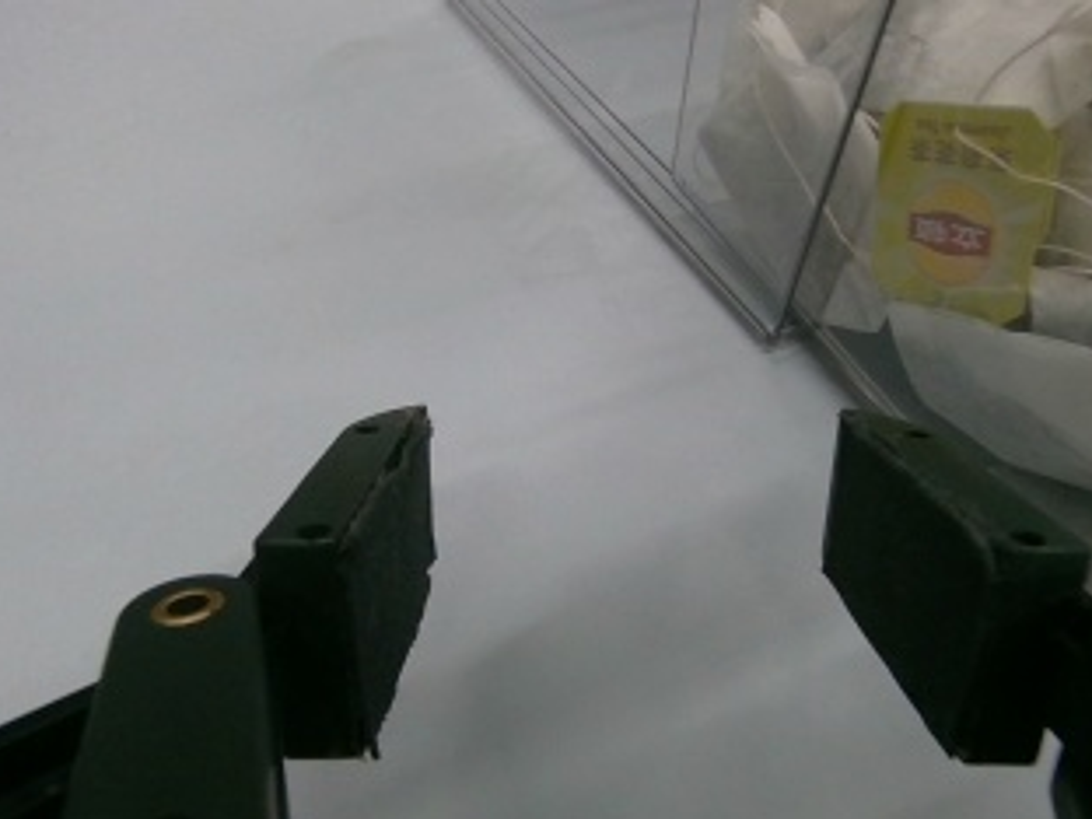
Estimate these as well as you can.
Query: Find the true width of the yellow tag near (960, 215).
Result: 0.027 meters
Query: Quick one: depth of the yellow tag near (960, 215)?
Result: 0.115 meters
